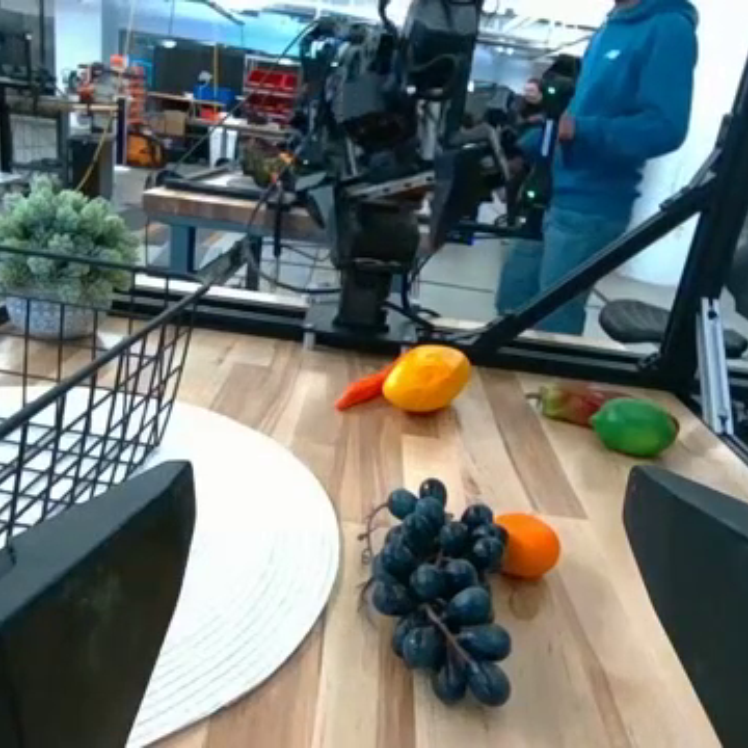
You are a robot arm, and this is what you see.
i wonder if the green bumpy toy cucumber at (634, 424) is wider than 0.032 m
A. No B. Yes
B

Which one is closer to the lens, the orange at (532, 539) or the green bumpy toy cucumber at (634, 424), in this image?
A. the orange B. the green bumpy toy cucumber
A

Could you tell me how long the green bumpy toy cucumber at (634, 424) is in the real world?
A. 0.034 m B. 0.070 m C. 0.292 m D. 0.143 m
B

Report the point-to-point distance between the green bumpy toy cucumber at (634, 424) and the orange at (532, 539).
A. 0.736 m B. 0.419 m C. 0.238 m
C

